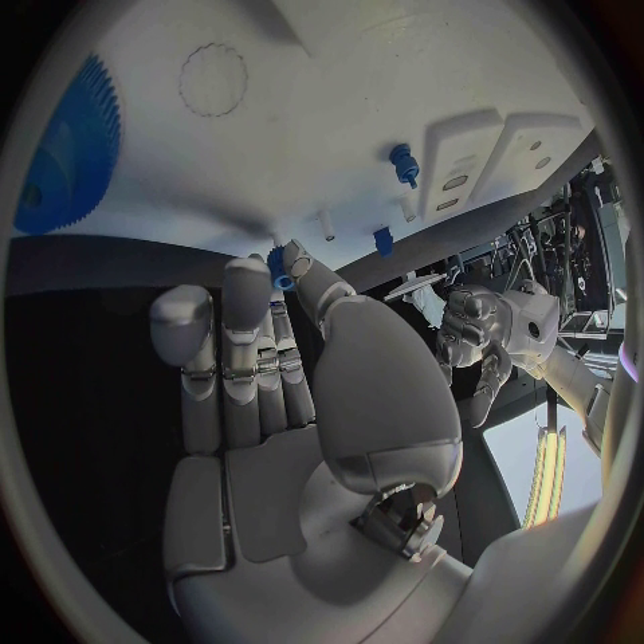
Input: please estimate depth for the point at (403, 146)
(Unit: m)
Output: 0.080m
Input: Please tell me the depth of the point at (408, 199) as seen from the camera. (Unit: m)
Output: 0.134m
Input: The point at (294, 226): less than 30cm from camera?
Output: yes
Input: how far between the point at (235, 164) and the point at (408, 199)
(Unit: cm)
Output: 13.9cm
